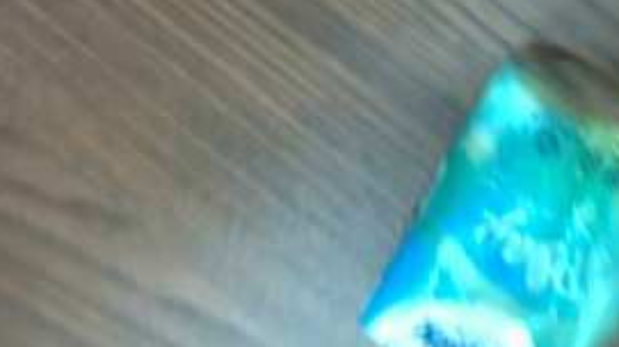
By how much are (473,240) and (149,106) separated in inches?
4.19

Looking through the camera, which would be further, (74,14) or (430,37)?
(74,14)

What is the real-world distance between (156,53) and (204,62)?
1.5 centimetres

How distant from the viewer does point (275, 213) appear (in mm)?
208

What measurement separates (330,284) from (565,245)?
0.079 metres

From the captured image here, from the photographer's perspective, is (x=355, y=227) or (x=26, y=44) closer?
(x=355, y=227)

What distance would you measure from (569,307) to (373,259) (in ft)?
0.206

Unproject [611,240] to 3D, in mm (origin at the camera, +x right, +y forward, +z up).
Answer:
(59, 140, -13)

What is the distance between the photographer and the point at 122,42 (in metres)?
0.214

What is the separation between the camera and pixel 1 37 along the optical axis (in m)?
0.233

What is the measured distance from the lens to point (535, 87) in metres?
0.143

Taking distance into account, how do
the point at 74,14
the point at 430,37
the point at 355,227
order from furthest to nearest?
1. the point at 74,14
2. the point at 355,227
3. the point at 430,37

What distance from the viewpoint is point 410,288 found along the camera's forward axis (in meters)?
0.164

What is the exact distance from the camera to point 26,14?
0.741 ft

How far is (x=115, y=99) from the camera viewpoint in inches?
8.69

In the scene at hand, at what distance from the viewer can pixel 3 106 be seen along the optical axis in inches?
9.49

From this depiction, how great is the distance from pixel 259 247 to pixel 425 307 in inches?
2.57

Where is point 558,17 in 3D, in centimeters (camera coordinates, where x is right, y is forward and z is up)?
(5.5, 16.0, 3.4)

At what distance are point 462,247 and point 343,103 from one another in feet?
0.176

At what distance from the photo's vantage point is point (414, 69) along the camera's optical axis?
0.584 feet

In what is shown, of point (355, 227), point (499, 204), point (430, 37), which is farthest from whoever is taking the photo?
point (355, 227)

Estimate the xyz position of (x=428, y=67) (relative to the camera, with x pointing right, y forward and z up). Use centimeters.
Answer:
(2.9, 17.6, 2.5)

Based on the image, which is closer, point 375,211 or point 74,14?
point 375,211
